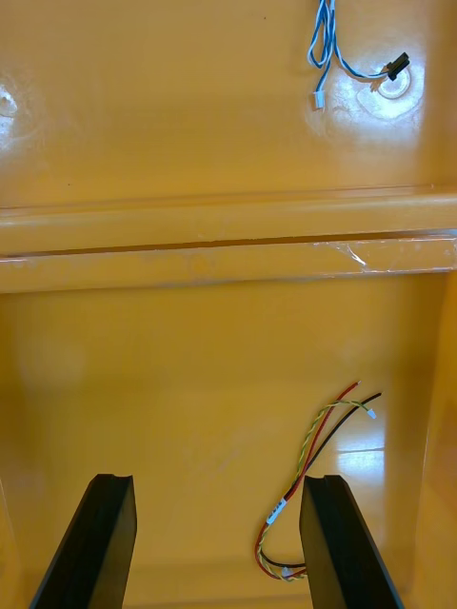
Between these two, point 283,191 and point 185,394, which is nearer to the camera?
point 283,191

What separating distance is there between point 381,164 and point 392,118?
0.97 inches

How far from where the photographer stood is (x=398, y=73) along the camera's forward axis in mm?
196

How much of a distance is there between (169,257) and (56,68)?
0.414ft

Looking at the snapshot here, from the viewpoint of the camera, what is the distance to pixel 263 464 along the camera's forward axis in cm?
26.3

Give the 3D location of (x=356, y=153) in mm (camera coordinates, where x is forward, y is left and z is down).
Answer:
(212, -77, -86)

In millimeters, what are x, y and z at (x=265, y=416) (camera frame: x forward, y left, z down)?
(253, -30, 75)

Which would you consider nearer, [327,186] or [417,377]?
[327,186]

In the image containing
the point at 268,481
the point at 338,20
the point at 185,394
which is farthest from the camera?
the point at 268,481

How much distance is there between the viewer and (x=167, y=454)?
25.7 centimetres

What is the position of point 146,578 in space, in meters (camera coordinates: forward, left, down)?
(0.284, 0.057, 0.210)

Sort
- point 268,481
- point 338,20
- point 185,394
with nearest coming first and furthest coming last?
point 338,20
point 185,394
point 268,481

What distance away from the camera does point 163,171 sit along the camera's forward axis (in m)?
0.210

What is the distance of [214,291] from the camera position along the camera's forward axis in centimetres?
22.9

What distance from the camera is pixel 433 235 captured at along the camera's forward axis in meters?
0.162

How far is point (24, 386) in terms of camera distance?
0.240 metres

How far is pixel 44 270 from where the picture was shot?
0.159m

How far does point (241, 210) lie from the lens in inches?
6.10

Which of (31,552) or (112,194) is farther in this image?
(31,552)

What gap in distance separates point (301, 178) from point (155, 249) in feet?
0.339

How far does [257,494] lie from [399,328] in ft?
0.500

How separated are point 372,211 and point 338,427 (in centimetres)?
16.1

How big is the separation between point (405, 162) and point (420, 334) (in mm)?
108
